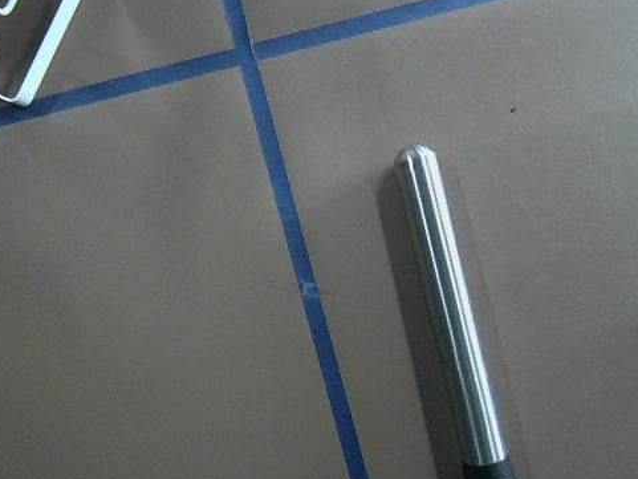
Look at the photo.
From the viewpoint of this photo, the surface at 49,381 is 13 inches away.
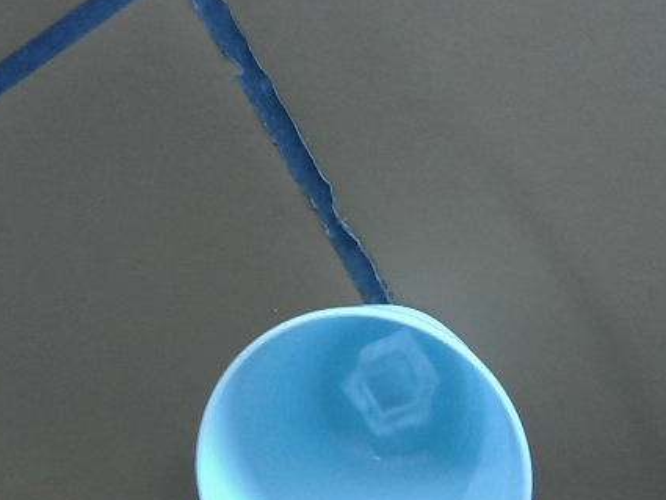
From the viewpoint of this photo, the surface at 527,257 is 9 inches away.
